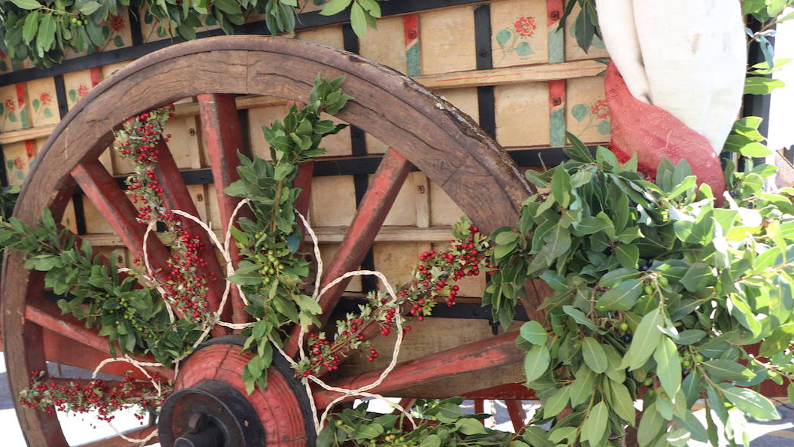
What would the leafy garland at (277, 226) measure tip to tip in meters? Probably 0.57 meters.
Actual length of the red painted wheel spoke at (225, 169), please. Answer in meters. Estimated 0.42 meters.
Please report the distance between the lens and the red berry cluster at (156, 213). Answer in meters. The depth is 2.33 meters.
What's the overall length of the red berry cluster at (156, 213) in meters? It comes to about 0.41 meters.
